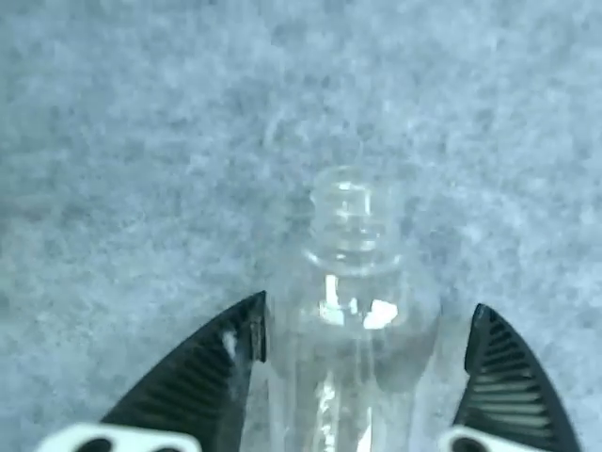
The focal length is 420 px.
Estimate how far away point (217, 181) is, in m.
0.11
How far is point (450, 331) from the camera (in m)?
0.12
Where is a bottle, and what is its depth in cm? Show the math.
Pixel: (354, 306)
Opposite edges: (268, 309), (439, 309)
Size in pixels = 439 - 268 = 171 px
Actual size ≈ 4.8 cm
Distance from the camera = focal length · actual size / size in pixels = 420 · 4.8 / 171 = 11.8 cm
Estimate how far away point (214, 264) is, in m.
0.12
